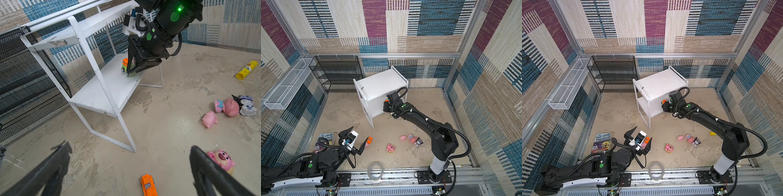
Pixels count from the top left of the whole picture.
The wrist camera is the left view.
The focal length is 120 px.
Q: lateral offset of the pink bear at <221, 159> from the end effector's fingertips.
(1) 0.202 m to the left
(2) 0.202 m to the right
(2)
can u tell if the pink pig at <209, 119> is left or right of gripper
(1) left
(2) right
(2)
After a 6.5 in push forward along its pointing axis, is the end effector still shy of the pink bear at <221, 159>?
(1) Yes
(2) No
(2)
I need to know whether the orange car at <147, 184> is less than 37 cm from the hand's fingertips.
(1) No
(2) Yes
(2)
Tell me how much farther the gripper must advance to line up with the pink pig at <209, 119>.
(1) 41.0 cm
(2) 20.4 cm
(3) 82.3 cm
(2)
